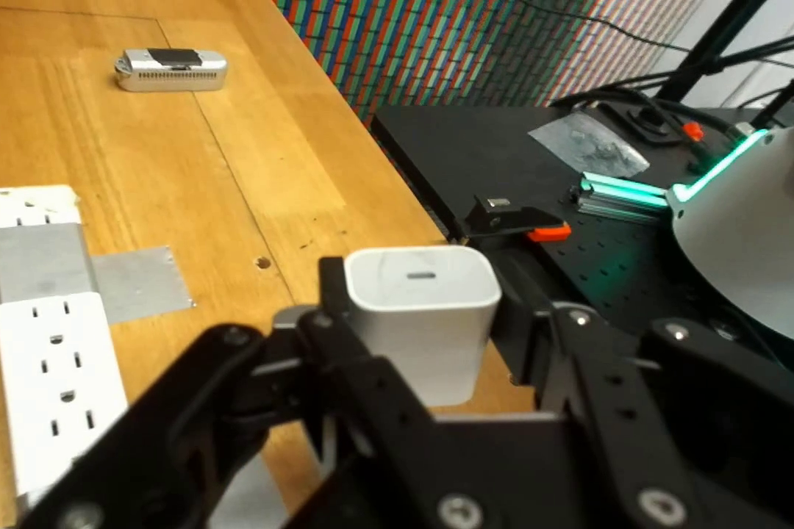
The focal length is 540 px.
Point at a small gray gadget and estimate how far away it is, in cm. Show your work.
Pixel: (151, 70)
Edges: (115, 70), (226, 70)
Size in the image = 226 - 115 = 111 px
Actual size ≈ 8.6 cm
Distance = focal length * actual size / size in the image = 540 * 8.6 / 111 = 41.8 cm
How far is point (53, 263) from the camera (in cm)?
26.0
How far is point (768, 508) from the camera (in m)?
0.10
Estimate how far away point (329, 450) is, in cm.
10.8
